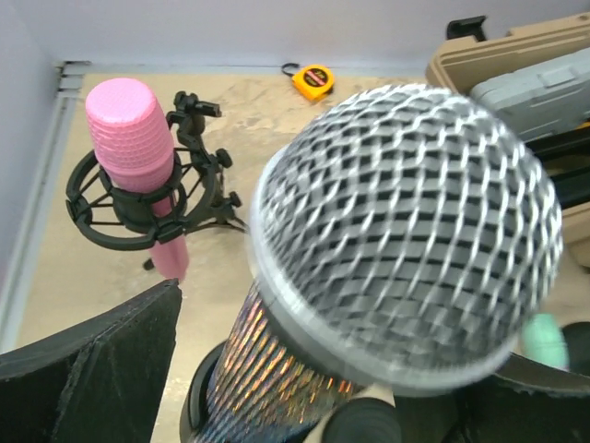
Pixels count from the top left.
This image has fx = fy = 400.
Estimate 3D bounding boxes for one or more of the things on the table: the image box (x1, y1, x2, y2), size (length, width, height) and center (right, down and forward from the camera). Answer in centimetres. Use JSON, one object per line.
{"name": "yellow tape measure", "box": [281, 63, 335, 102], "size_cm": [9.6, 6.1, 2.2], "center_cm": [2.5, -23.2, 64.4]}

